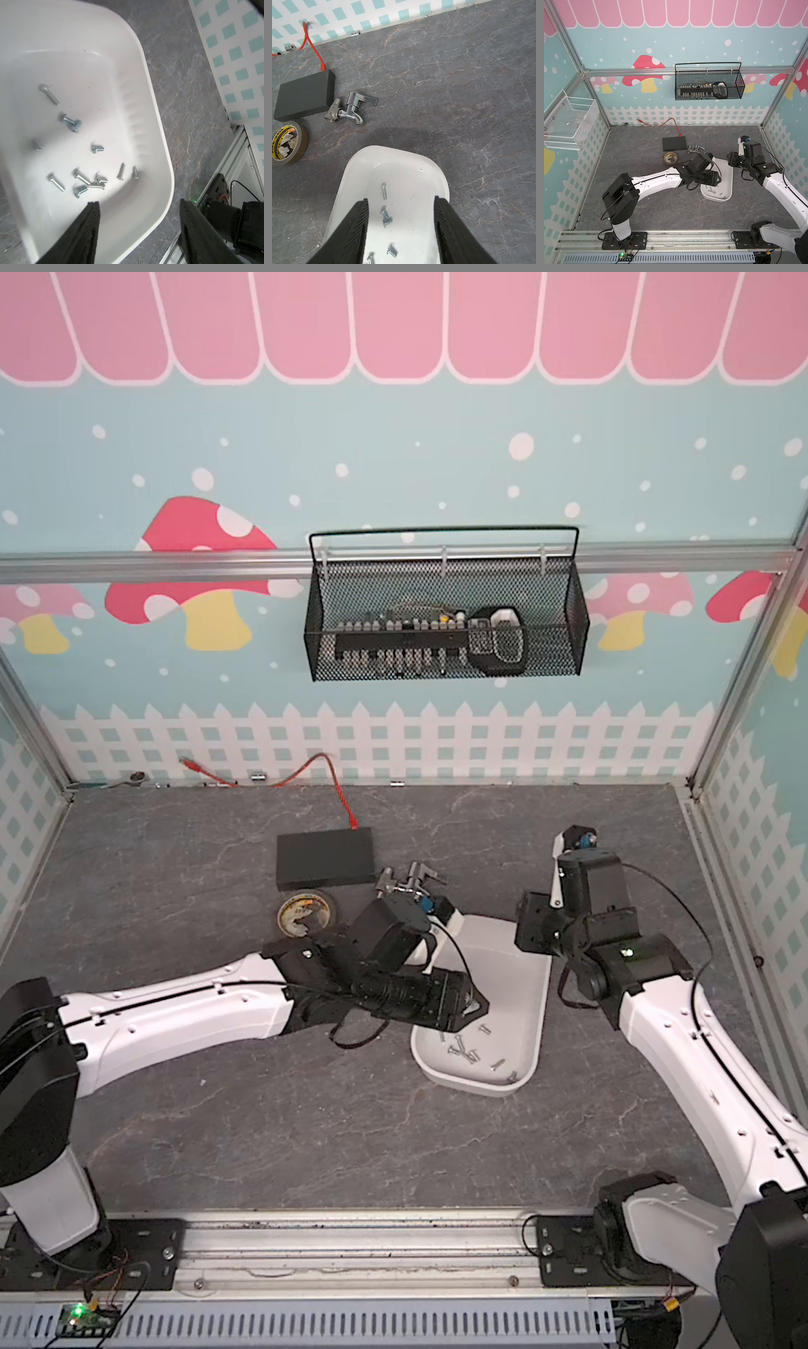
1. Give the distance from the end effector fingertips to the screws @ column 81, row 178. Use millimeters. Just the number.
117
